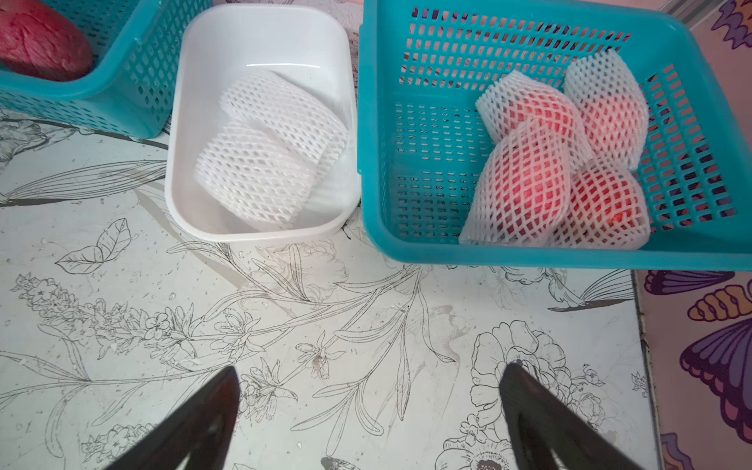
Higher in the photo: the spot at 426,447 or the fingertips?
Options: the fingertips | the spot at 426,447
the fingertips
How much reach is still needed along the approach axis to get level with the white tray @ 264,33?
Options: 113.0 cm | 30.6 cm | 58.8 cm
30.6 cm
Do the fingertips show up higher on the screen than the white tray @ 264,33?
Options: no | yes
no
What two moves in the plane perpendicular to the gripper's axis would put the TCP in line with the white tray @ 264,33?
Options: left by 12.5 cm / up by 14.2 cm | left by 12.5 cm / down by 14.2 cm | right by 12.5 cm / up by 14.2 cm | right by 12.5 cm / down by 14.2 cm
left by 12.5 cm / up by 14.2 cm
